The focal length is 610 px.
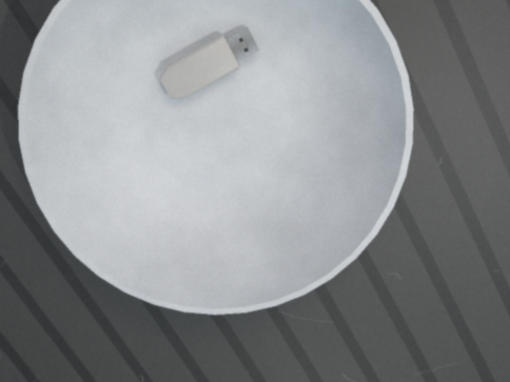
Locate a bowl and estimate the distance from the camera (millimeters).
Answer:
(228, 152), 319 millimeters

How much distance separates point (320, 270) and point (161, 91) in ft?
0.391

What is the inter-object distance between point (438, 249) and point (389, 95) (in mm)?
109

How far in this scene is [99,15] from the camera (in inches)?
10.67

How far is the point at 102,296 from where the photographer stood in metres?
0.347

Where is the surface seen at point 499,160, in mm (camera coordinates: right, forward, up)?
(128, 331, 16)

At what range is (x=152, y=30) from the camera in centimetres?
29.3

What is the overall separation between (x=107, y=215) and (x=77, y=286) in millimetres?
64

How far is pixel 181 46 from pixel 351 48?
82mm

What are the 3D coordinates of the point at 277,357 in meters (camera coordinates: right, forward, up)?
(0.013, 0.365, -0.099)

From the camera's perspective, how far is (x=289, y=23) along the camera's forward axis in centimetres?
29.1

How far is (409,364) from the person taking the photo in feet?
1.212

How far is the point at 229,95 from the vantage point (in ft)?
1.017

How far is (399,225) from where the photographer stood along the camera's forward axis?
1.117 ft

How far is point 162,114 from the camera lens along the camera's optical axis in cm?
31.2

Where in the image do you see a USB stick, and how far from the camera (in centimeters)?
[208, 64], 29.6 centimeters
